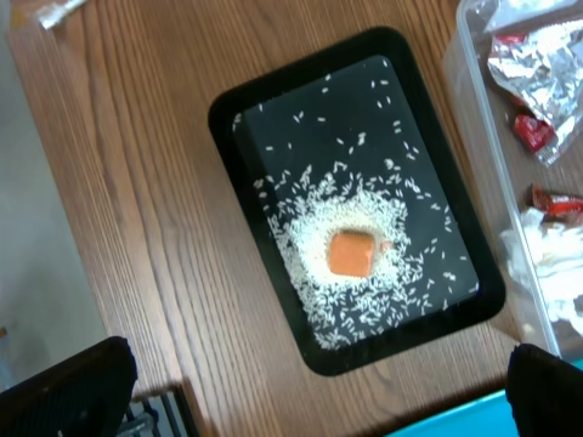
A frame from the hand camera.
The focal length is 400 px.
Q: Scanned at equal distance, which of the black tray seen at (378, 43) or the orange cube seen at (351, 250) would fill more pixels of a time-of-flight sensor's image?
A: the black tray
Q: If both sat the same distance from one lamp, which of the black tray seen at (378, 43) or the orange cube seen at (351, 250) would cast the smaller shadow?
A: the orange cube
